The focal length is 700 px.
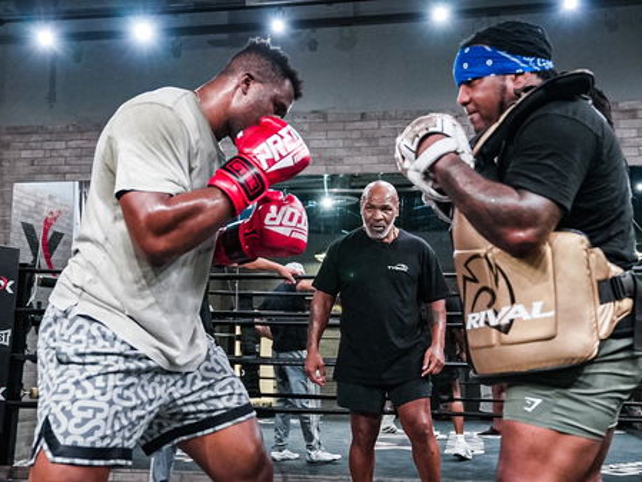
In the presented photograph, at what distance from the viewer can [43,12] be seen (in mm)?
6721

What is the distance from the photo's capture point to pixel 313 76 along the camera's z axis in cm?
637

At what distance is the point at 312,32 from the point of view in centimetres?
644

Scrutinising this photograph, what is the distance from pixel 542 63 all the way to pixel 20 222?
5.81 meters

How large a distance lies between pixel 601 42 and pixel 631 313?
5.08 m

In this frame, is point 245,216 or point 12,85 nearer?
point 245,216

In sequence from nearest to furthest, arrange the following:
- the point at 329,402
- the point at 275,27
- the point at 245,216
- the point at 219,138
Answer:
1. the point at 219,138
2. the point at 245,216
3. the point at 275,27
4. the point at 329,402

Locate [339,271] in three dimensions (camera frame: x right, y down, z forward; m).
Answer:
(0.10, 0.16, 3.80)

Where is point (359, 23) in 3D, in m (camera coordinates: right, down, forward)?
(0.35, -1.97, 6.36)

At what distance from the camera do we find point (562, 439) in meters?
1.45

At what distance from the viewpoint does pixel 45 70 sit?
6.84 metres

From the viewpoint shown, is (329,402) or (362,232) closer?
(362,232)

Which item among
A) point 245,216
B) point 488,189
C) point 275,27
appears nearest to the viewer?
point 488,189

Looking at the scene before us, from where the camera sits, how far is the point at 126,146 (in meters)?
1.69

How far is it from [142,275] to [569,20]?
5.33 m

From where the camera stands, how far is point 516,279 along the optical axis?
4.92 ft

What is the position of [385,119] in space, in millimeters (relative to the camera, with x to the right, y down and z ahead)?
(568, -1072, 6182)

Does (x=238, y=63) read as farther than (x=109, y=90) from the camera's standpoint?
No

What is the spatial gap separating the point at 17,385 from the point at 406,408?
2689 mm

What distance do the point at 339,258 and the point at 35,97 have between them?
4.37 meters

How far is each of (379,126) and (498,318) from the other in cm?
480

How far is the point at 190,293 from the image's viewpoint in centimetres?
188

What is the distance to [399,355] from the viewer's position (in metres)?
3.51
